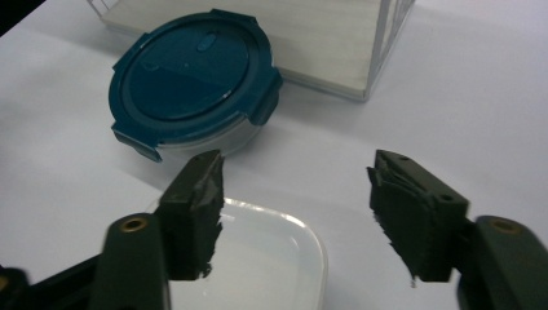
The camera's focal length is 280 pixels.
**Question:** the lid how wide
Roughly is fine.
**Answer:** around 14 cm

